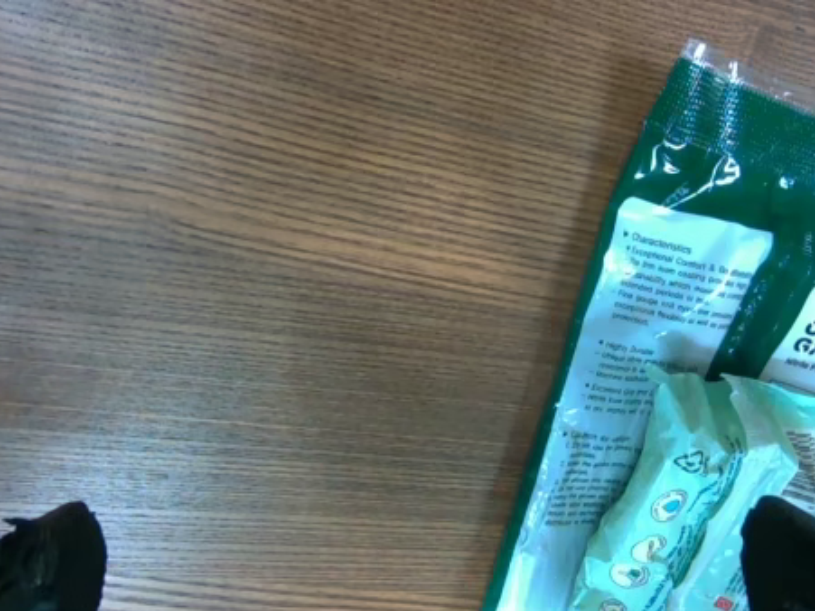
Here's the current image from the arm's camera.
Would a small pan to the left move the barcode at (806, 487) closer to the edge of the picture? yes
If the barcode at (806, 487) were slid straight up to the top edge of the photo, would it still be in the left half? no
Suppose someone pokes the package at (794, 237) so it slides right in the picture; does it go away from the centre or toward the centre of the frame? away from the centre
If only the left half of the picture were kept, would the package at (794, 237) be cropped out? yes
